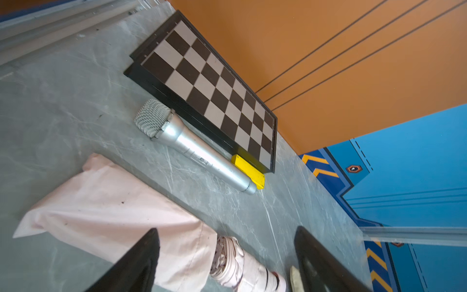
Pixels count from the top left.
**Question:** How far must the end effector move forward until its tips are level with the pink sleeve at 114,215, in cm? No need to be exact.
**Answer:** Around 6 cm

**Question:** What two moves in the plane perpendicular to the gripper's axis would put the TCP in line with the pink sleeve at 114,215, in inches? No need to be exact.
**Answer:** Left by 5 in, down by 2 in

